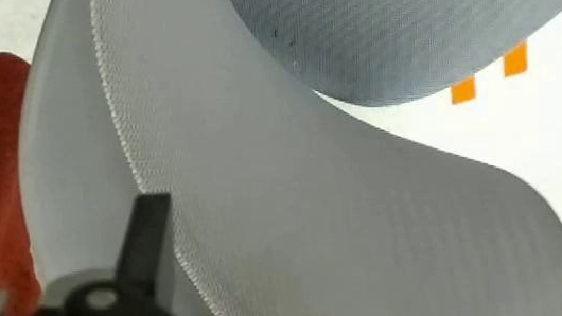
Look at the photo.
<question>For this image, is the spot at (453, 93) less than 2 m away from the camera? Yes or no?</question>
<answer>yes</answer>
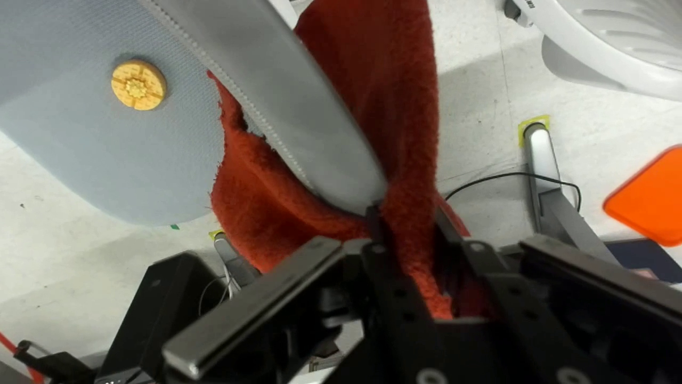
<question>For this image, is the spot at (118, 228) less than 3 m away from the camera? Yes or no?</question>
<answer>yes</answer>
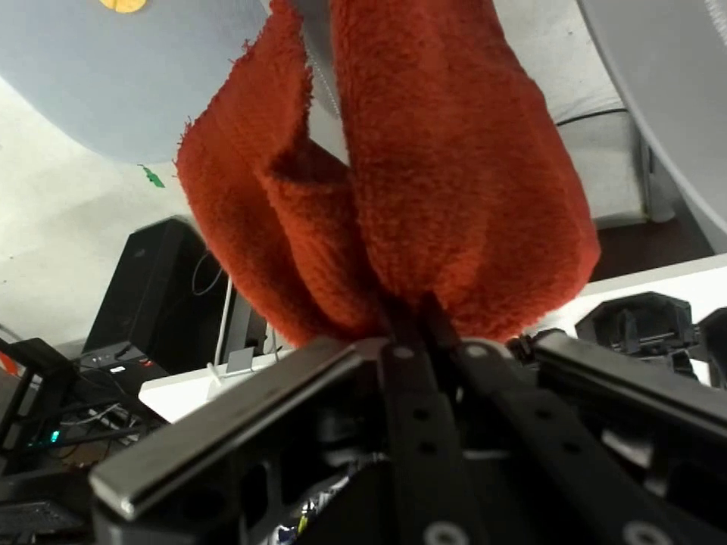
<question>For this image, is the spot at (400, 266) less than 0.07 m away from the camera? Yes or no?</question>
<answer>no</answer>
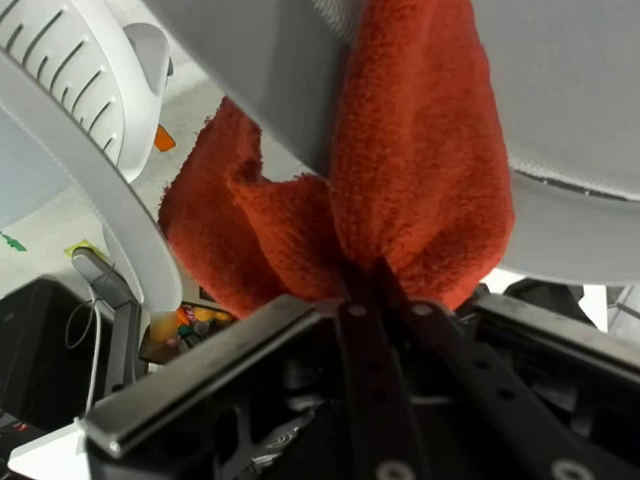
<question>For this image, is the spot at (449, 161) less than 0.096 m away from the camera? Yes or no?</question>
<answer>no</answer>
